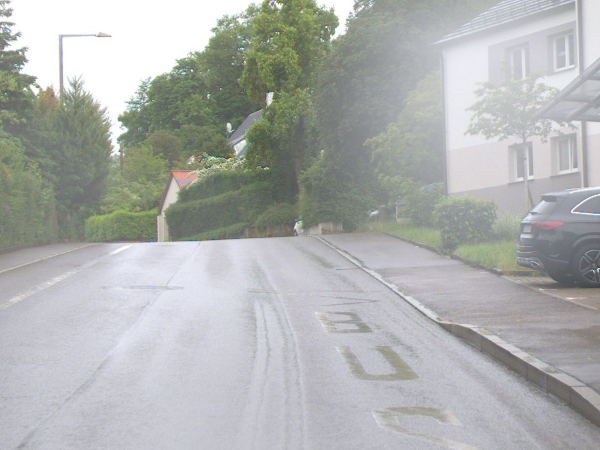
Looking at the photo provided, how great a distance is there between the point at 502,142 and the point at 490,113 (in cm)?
110

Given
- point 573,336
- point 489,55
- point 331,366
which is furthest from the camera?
point 489,55

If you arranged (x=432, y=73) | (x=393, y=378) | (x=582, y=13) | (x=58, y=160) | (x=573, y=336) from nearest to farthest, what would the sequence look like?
(x=393, y=378) → (x=573, y=336) → (x=582, y=13) → (x=58, y=160) → (x=432, y=73)

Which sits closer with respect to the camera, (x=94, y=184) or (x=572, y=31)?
(x=572, y=31)

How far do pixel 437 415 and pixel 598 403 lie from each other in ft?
3.91

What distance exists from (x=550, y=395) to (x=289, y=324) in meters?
8.34

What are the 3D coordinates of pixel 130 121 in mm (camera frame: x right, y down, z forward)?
(-6537, -3970, 70669)

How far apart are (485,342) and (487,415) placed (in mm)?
6900

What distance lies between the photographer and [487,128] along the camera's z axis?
153 feet

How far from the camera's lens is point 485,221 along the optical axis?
42.8 m

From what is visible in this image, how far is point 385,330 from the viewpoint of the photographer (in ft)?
72.8

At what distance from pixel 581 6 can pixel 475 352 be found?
1234 inches

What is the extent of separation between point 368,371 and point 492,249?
803 inches

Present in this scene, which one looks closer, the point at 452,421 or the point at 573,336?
the point at 452,421

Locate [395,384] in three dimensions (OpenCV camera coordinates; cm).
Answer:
(81, 134, 1542)

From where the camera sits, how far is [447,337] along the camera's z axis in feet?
70.0

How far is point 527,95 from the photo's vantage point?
4594 cm

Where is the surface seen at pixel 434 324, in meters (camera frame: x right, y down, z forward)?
(1.72, 1.27, 23.32)

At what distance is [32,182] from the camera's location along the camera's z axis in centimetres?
5202

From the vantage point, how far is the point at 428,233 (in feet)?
166

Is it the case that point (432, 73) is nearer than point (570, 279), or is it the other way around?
point (570, 279)

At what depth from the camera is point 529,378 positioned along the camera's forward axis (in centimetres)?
1638

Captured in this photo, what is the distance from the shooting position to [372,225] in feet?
241
